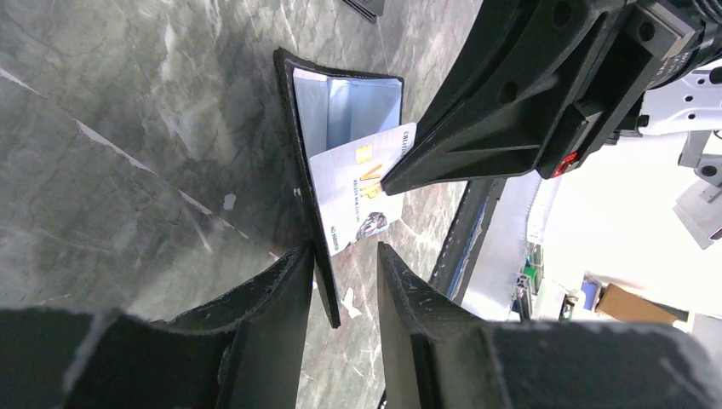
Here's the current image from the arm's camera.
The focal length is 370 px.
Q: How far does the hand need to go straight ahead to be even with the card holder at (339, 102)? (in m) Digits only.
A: 0.085
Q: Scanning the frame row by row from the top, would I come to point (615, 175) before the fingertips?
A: yes
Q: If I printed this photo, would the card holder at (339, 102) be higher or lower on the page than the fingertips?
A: higher
